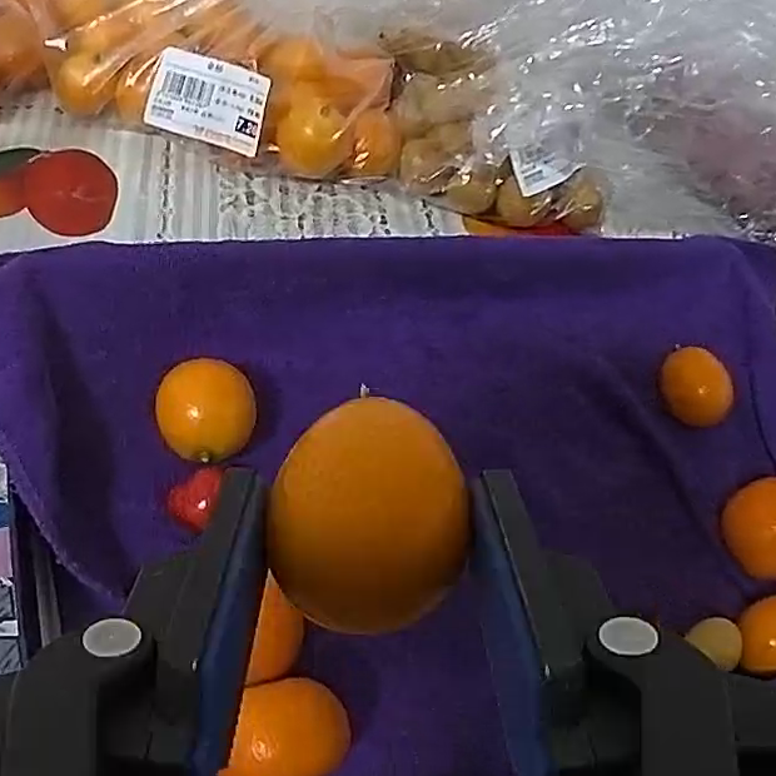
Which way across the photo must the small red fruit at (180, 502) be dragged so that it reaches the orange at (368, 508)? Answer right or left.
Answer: right
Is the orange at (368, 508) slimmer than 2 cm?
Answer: no
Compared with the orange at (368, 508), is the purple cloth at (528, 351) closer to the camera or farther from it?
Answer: farther
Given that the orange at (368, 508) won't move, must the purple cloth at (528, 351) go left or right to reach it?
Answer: left
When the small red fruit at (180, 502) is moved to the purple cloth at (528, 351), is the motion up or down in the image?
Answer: up
